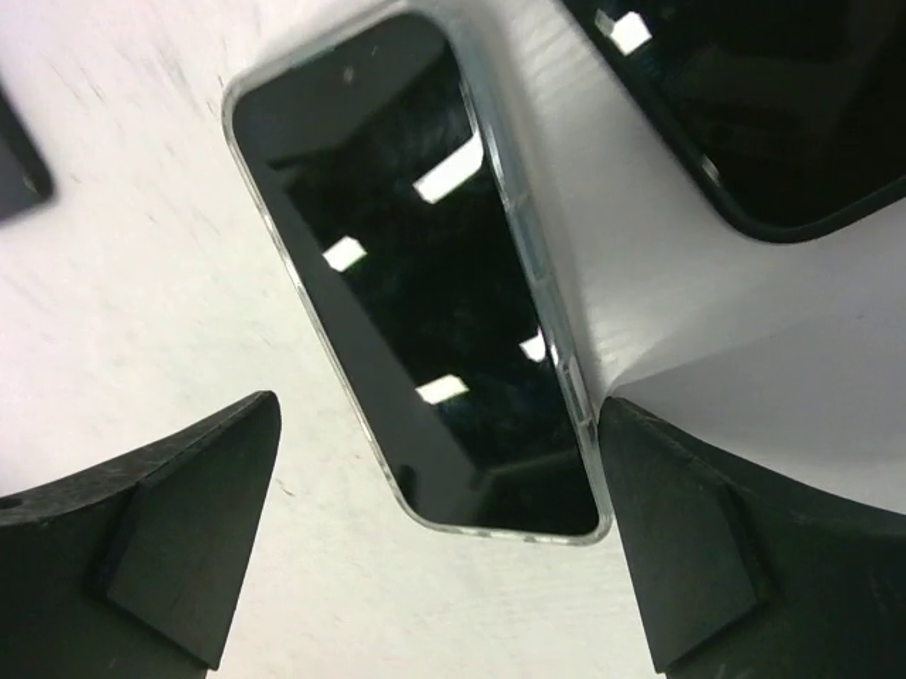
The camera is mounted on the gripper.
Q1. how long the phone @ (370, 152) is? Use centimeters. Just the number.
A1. 14.7

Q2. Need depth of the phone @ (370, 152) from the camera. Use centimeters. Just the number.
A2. 13.2

